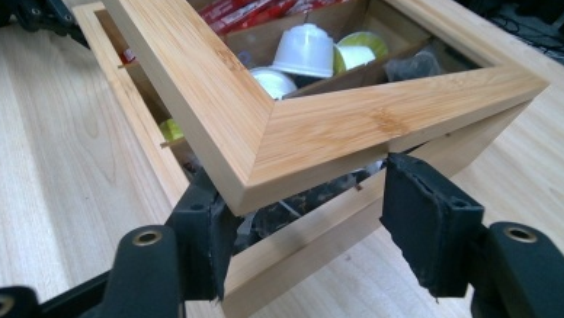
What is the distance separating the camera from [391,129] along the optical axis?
0.334 feet

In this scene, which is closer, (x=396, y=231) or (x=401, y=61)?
(x=396, y=231)

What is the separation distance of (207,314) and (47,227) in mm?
119

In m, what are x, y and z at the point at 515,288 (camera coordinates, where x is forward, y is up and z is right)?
(0.052, -0.021, 0.039)

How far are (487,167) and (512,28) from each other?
188.9cm

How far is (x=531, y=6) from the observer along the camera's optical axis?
1.73 meters

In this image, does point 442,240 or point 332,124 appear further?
point 332,124

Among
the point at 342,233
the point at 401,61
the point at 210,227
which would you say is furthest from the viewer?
the point at 401,61

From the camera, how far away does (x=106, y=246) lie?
200mm

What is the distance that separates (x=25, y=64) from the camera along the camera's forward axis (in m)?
0.29

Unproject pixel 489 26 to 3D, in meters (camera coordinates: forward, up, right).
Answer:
(0.398, 0.170, 0.266)

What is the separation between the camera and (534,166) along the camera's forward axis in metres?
0.27

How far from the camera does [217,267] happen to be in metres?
0.07

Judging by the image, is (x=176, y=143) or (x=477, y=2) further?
(x=477, y=2)

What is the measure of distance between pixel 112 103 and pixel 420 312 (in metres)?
0.28

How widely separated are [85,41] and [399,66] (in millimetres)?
267

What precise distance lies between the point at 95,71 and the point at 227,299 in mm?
260

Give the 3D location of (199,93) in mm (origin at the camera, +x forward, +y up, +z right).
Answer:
(88, 18, -23)

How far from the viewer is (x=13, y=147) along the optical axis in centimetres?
23.6

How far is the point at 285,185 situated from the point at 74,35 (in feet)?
0.94

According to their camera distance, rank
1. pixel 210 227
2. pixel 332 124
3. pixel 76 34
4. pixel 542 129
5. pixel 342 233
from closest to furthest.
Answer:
pixel 210 227, pixel 332 124, pixel 342 233, pixel 76 34, pixel 542 129

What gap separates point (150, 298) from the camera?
5.1cm

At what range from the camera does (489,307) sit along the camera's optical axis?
0.207 feet
